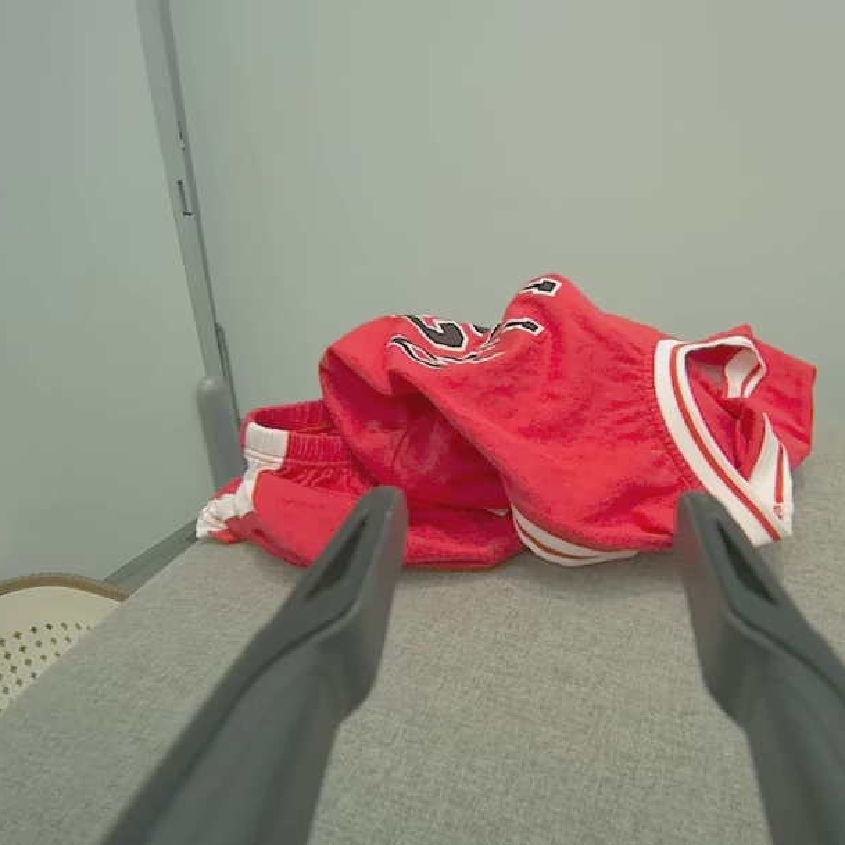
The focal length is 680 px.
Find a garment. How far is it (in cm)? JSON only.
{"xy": [551, 416], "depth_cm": 31.3}
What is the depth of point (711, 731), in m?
0.25
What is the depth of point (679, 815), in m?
0.22
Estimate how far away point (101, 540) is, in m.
0.73
